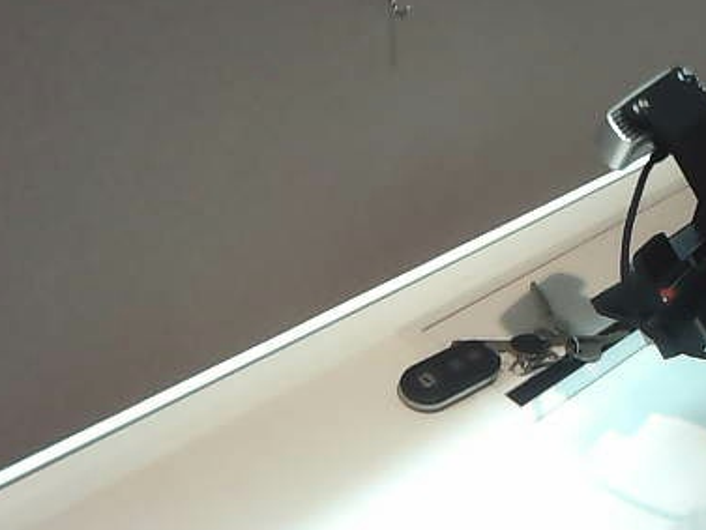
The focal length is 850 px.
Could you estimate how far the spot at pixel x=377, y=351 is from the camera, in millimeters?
558
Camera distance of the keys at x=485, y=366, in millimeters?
541
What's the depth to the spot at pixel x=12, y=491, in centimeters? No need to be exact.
47
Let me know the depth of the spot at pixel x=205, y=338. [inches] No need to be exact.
20
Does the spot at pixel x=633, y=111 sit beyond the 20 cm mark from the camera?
Yes.
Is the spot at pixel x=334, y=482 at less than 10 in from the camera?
No.
